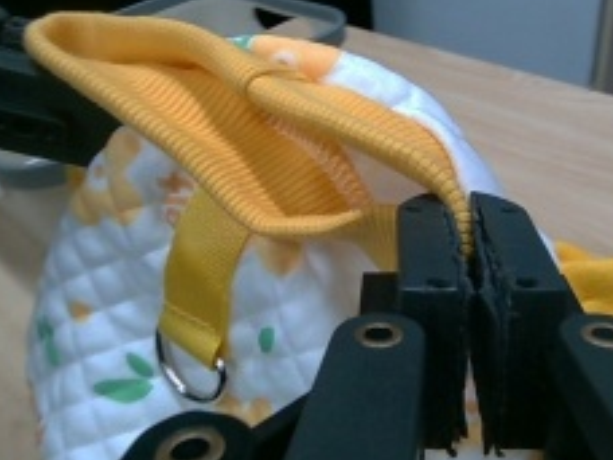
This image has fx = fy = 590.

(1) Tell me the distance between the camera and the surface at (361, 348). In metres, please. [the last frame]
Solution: 0.068 metres
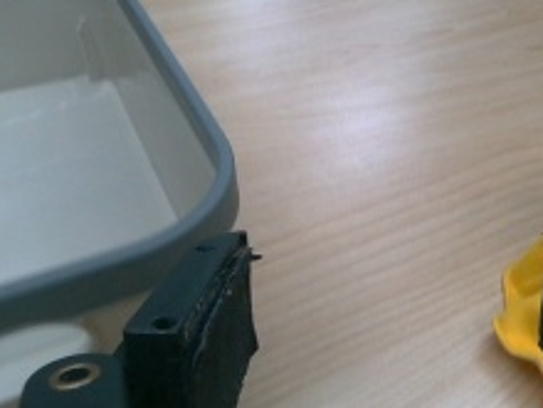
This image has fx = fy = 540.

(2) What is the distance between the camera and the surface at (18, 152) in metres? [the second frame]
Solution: 0.320 metres
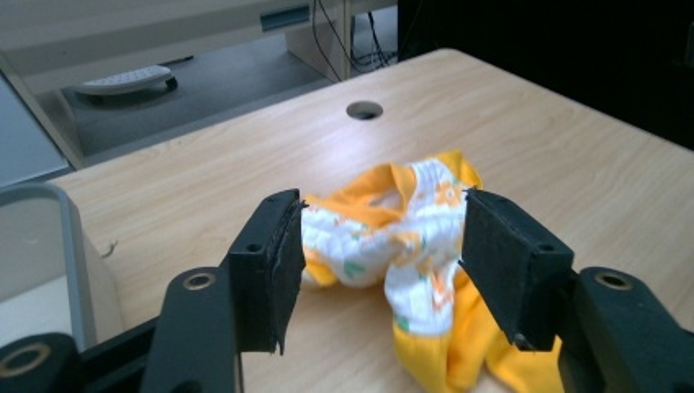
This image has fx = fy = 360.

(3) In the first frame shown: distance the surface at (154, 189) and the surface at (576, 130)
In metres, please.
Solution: 0.388 metres
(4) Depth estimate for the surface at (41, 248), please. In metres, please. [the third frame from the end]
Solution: 0.431 metres
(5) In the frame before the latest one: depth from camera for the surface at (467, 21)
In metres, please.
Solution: 0.443 metres
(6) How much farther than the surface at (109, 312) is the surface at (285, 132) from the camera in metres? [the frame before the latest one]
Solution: 0.185 metres
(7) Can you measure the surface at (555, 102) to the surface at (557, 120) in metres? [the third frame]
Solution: 0.049 metres
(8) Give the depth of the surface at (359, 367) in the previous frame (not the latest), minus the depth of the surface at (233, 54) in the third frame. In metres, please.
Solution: -1.671 metres
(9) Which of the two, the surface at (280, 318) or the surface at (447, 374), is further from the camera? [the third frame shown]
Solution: the surface at (447, 374)
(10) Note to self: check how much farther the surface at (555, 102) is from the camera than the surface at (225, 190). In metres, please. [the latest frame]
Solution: 0.118 metres
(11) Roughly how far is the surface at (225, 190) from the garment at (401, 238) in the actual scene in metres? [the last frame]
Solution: 0.225 metres
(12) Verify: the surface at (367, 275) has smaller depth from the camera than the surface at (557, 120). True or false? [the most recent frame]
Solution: true
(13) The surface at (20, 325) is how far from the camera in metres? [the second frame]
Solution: 0.136 metres
